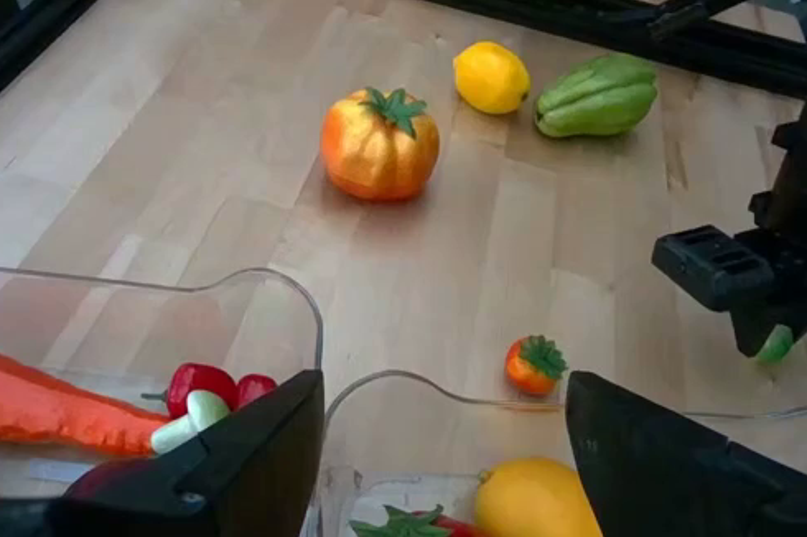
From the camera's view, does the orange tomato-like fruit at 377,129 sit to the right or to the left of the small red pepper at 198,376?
right
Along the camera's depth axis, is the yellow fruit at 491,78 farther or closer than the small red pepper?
farther
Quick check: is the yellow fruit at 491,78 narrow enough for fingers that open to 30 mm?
no
